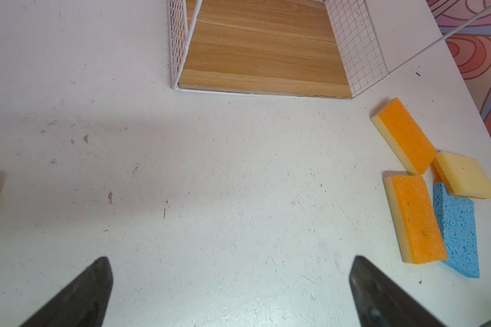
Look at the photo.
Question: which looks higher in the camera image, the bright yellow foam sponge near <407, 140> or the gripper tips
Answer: The bright yellow foam sponge near <407, 140>

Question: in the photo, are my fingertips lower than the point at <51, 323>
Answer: Nope

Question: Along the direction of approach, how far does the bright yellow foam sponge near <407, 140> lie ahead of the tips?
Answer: 304 millimeters

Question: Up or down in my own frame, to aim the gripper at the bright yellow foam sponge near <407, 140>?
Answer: Down

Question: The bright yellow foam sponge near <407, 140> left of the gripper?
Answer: Nope

